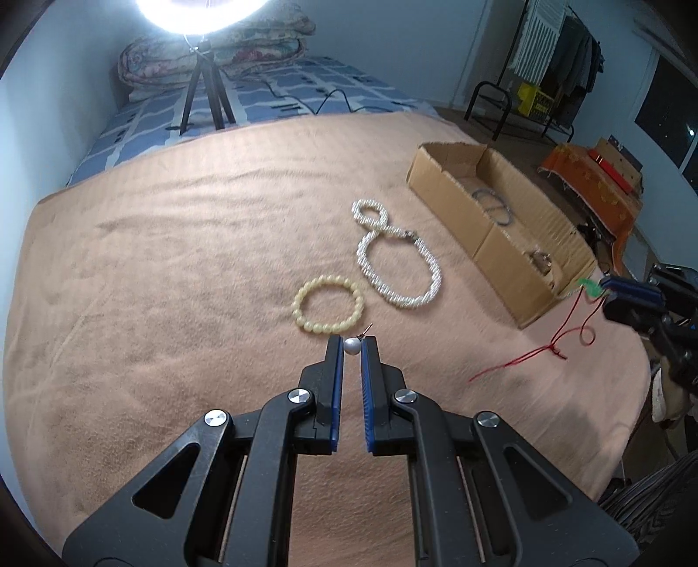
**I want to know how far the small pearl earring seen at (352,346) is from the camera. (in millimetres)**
about 122 mm

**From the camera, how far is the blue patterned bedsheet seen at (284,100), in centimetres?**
about 56.5 cm

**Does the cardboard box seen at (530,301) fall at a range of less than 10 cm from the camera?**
no

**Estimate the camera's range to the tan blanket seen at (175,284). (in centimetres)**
about 21.9 cm

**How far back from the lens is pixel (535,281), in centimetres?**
about 21.1 cm

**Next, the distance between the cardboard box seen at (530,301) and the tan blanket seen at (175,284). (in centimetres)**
about 34.8 cm

